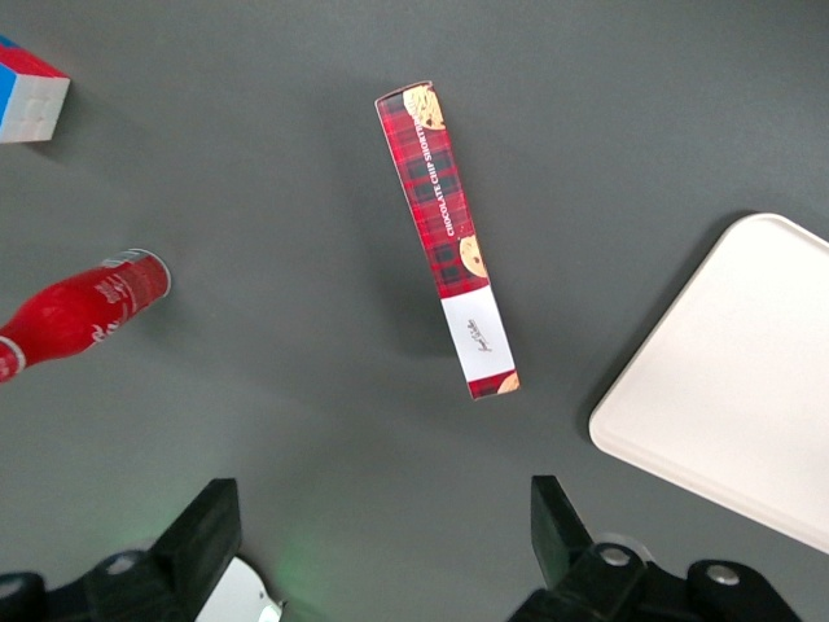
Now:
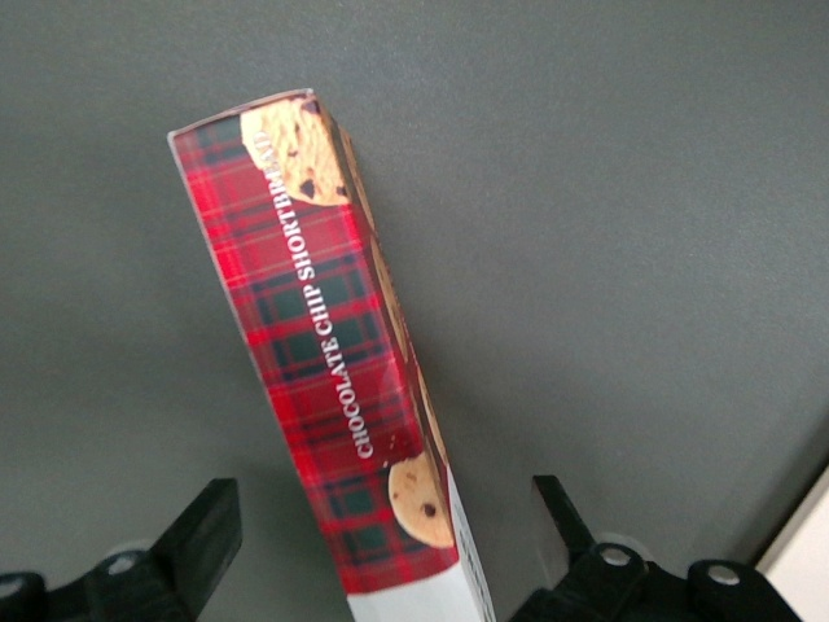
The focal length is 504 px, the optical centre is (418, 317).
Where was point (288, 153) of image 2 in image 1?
[421, 108]
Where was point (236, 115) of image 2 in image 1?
[401, 92]
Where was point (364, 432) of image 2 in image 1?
[448, 224]
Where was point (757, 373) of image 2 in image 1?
[658, 218]
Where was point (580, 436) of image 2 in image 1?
[557, 253]
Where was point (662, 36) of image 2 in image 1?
[604, 25]
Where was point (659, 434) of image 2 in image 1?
[601, 252]
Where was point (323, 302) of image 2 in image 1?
[433, 169]
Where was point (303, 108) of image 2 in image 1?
[428, 89]
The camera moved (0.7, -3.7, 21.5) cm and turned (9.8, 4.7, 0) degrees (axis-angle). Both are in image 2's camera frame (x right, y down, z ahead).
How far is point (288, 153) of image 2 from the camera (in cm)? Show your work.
Match in image 1: (421, 108)
Lens distortion: small
Without the rotation = (421, 108) rotated by (-9.8, -4.7, 0) degrees = (380, 203)
Parallax in x = 380 − 288 = 92 px
Pixels from centre = 380 − 418 = -38 px
Depth = (focal length × move right − pixels from centre × move ahead) ÷ parallax = (504 × 0.7 − (-38) × 21.5) ÷ 92 = (352.8 − (-817)) ÷ 92 = 1169.8 ÷ 92 = 12.7 cm
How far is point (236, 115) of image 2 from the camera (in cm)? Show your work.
Match in image 1: (401, 92)
Lens distortion: small
Without the rotation = (401, 92) rotated by (-9.8, -4.7, 0) degrees = (362, 188)
Parallax in x = 362 − 236 = 126 px
Pixels from centre = 362 − 418 = -56 px
Depth = (focal length × move right − pixels from centre × move ahead) ÷ parallax = (504 × 0.7 − (-56) × 21.5) ÷ 126 = (352.8 − (-1204)) ÷ 126 = 1556.8 ÷ 126 = 12.4 cm
